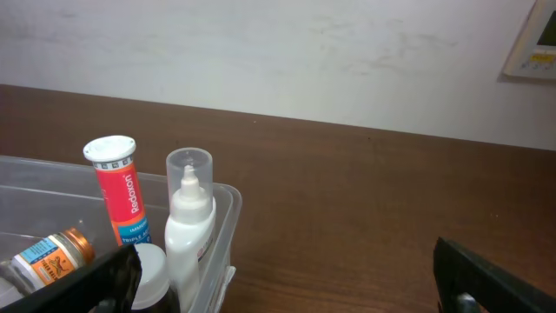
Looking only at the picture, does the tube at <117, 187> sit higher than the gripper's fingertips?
Yes.

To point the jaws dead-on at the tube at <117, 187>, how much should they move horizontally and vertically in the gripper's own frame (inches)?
4.6 inches to the left, 1.4 inches down.

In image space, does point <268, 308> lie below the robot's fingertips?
Yes.

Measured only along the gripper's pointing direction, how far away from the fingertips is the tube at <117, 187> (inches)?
4.2 inches.

